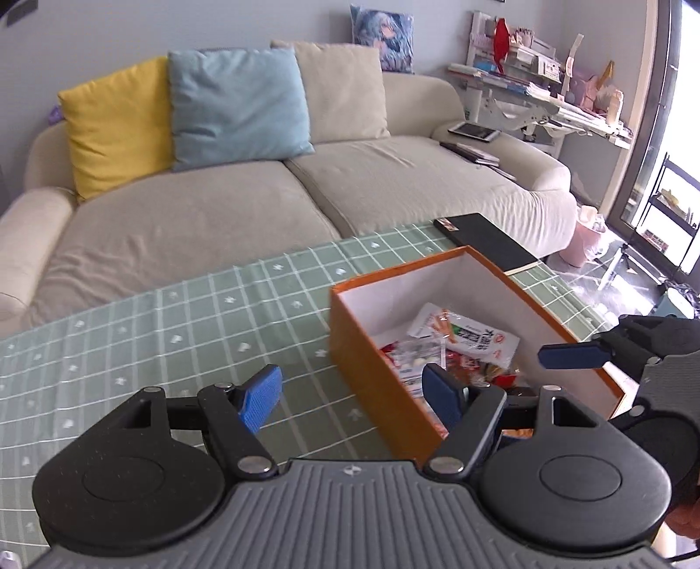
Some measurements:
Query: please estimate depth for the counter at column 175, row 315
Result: 17.8 inches
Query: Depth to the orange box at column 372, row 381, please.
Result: 12.4 inches
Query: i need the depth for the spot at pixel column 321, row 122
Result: 39.4 inches
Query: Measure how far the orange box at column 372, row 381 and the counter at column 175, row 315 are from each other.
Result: 12.8 inches
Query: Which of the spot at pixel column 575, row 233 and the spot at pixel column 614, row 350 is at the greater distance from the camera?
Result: the spot at pixel column 575, row 233
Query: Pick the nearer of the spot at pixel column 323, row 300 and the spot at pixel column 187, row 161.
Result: the spot at pixel column 323, row 300
